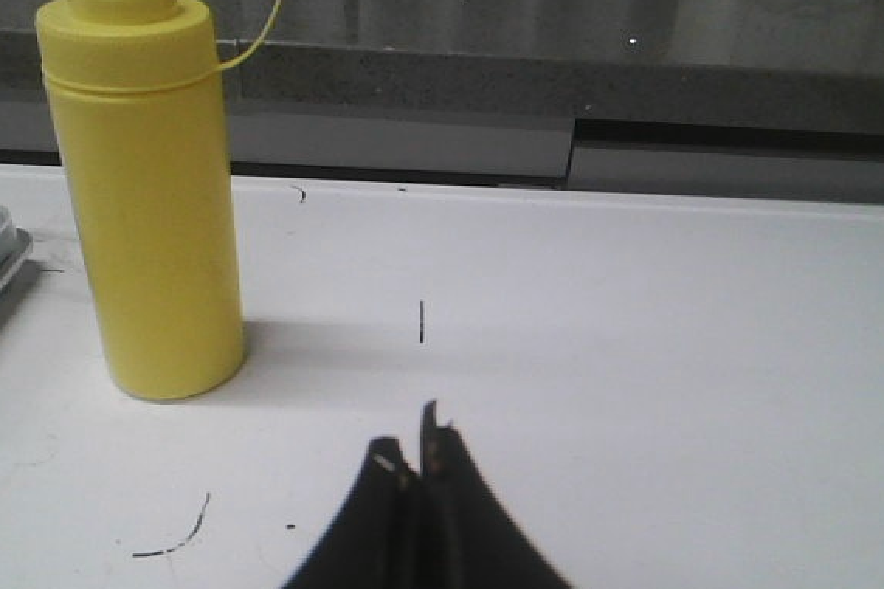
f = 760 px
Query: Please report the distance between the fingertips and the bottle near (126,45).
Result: 8.0 inches
